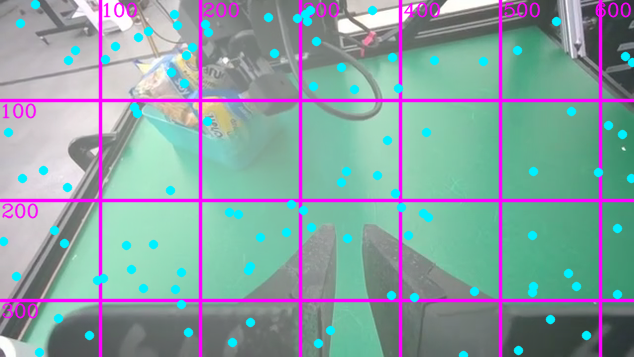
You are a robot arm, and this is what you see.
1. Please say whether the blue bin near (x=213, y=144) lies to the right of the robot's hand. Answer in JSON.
{"answer": false}
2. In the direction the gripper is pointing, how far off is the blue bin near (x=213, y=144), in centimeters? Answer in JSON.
{"answer_cm": 30.5}
